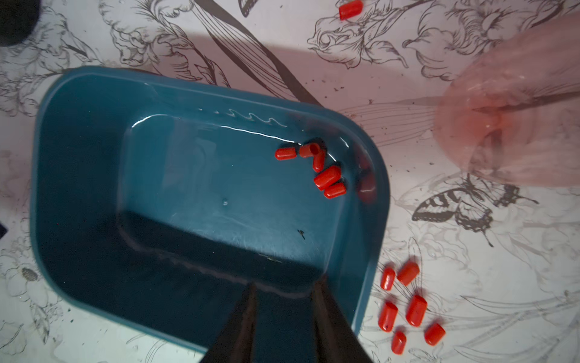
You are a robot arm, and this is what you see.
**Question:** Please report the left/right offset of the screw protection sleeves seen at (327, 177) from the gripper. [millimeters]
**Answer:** right by 35 millimeters

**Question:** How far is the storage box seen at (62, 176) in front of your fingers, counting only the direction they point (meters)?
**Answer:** 0.084 meters

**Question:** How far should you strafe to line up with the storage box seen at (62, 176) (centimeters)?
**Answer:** left by 18.2 centimeters

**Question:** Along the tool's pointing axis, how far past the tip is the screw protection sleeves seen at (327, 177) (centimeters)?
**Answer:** 9.2 centimeters

